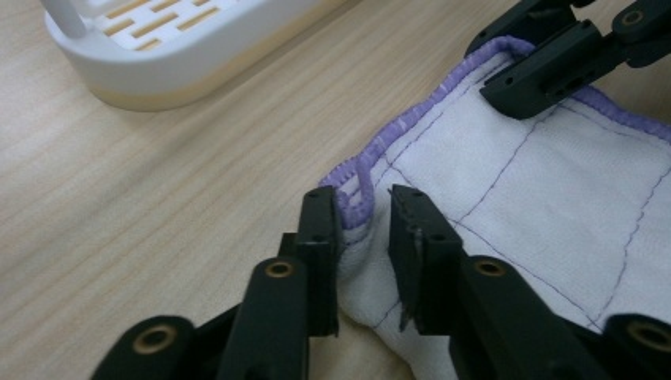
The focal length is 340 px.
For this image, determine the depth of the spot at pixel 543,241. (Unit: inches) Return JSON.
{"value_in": 3.9}
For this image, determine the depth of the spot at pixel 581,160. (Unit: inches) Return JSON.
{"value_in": 4.8}
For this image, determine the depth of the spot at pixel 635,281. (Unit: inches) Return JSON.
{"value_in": 3.7}
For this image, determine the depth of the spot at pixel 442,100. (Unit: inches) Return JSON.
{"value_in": 5.3}
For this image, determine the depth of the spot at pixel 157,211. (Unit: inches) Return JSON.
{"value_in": 4.6}
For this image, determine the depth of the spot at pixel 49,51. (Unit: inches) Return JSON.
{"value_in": 5.9}
